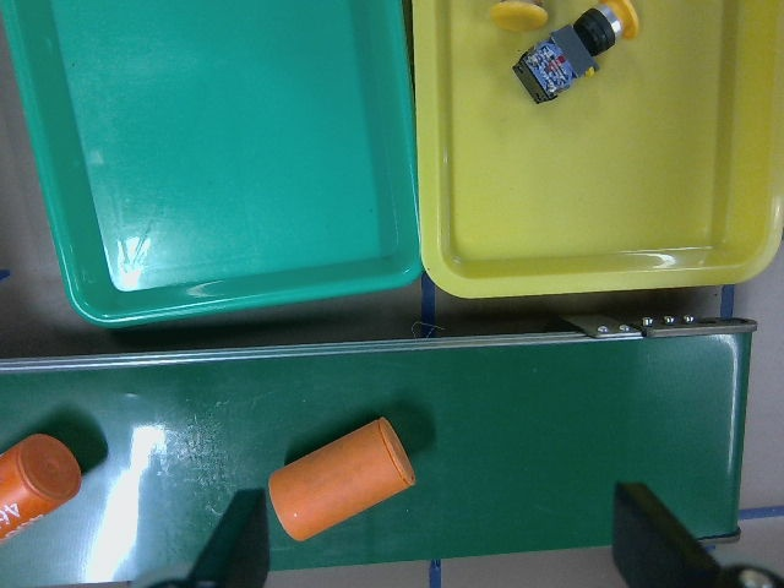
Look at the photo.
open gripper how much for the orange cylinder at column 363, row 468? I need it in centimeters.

4.7

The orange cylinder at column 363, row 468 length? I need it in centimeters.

8.9

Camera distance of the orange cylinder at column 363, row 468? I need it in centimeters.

34.8

